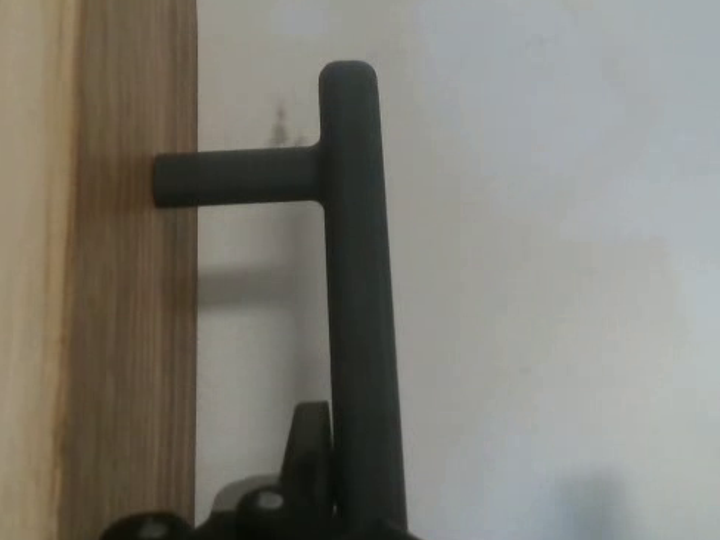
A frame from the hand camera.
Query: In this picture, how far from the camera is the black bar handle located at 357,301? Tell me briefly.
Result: The range from the camera to the black bar handle located at 357,301 is 7.5 inches.
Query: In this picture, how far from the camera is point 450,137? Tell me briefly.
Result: The range from the camera to point 450,137 is 11.3 inches.
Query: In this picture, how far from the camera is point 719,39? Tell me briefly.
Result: The range from the camera to point 719,39 is 11.6 inches.
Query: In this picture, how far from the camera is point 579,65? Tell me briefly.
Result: The range from the camera to point 579,65 is 11.6 inches.
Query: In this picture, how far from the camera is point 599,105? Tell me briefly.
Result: The range from the camera to point 599,105 is 11.4 inches.
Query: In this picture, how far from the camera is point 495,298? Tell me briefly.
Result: The range from the camera to point 495,298 is 10.6 inches.
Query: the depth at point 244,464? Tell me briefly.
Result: From the viewpoint of this photo, point 244,464 is 10.2 inches away.
